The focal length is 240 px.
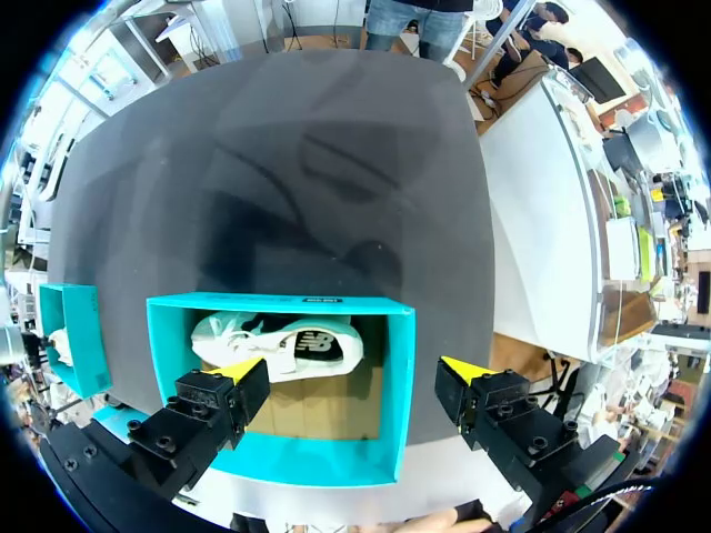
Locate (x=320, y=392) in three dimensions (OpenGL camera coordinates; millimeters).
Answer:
(-60, -220, -386)

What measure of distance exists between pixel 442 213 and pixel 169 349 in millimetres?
542

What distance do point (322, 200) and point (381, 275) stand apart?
0.556ft

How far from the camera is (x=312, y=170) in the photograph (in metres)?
0.40

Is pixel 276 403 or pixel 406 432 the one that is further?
pixel 276 403

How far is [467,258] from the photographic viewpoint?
0.42m

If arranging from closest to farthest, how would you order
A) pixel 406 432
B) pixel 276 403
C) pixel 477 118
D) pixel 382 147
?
pixel 406 432 → pixel 276 403 → pixel 382 147 → pixel 477 118

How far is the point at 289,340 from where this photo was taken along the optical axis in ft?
0.95

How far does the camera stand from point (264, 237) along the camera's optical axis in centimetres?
39.3

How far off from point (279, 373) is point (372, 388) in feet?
0.62

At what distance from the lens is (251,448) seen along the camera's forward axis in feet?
1.05

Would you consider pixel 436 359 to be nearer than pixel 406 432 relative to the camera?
No

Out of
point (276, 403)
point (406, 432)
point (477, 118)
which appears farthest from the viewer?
point (477, 118)

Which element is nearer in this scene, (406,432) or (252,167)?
(406,432)

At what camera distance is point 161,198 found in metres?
0.38

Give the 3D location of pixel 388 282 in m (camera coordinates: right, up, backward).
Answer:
(0.060, -0.019, -0.407)

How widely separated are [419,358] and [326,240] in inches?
10.84

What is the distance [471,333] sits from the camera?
0.42 metres

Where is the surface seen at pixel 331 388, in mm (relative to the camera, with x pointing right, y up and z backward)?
(-40, -210, -388)

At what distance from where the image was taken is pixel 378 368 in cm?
39.7

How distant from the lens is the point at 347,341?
0.30 metres

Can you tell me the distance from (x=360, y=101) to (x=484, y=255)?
0.42 meters
